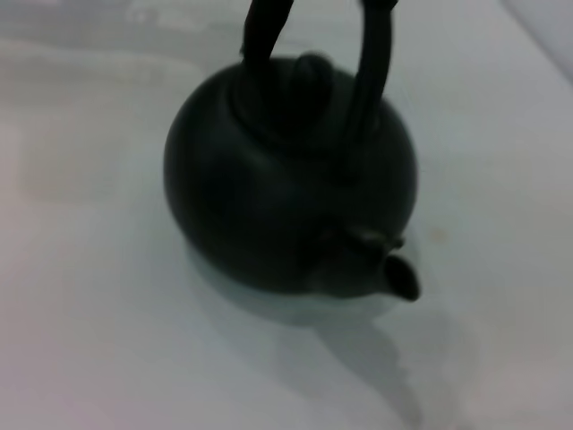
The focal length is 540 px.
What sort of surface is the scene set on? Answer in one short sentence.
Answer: It is a smooth, pale whitish surface.
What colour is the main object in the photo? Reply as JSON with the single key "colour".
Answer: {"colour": "black"}
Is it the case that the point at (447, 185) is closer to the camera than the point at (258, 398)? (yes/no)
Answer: no
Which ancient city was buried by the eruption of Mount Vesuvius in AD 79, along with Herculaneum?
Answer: Pompeii
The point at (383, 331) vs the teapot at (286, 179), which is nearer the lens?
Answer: teapot at (286, 179)
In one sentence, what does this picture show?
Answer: A slightly blurry view from above of a round black teapot with a short spout, a knobbed lid and dark upright pieces rising past the top of the frame.
